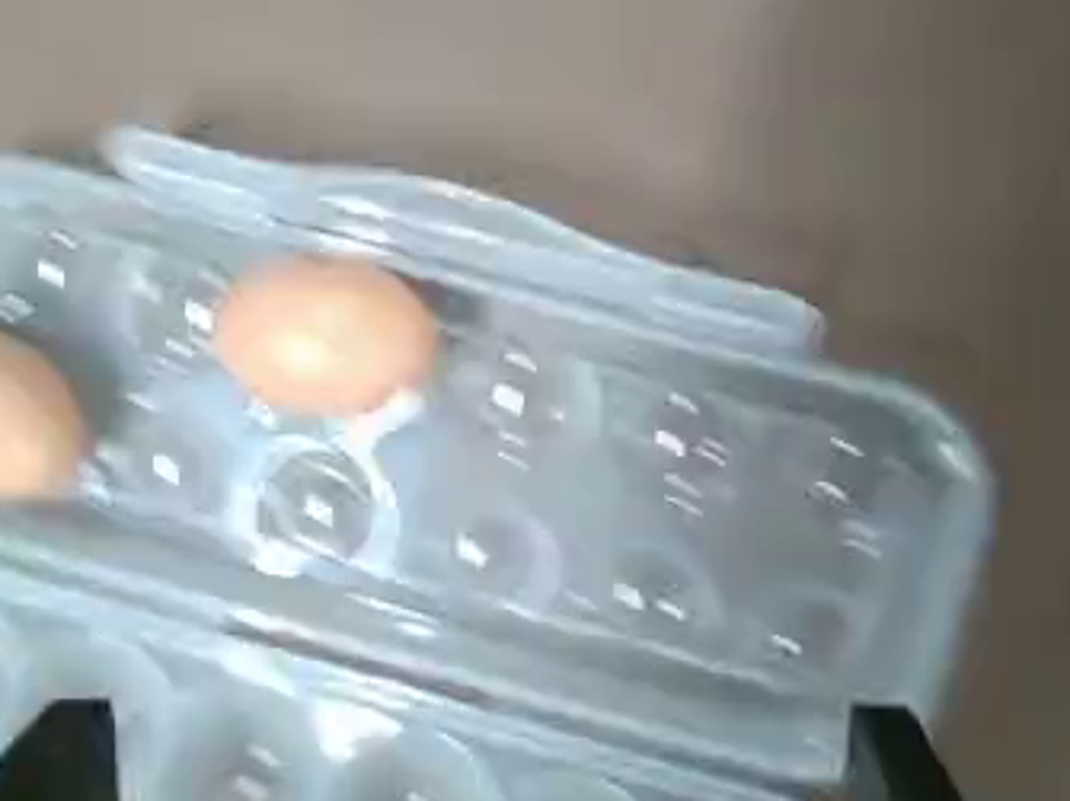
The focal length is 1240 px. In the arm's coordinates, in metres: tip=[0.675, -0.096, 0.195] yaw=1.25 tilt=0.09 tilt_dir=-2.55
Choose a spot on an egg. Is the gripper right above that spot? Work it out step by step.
Egg: at (327, 336)
Where the gripper would land: (585, 452)
Error right in the image ≈ -0.064 m
Error up in the image ≈ 0.035 m
Image right, in the arm's axes = (cos(yaw), sin(yaw)) = (cos(1.25), sin(1.25)) = (0.315, 0.949)
Image up, in the arm's axes = (-sin(yaw), cos(yaw)) = (-0.949, 0.315)
Move = error right · image right + error up · image up = -0.064 · (0.315, 0.949) + 0.035 · (-0.949, 0.315) = (-0.053, -0.050) m
Target = tip + move = (0.675, -0.096) + (-0.053, -0.050) = (0.622, -0.146) m
Length of the move = √((-0.053)² + (-0.050)²) = 0.073 m
Lined up (within 0.02 m)? 0.073 ≥ 0.02, so no
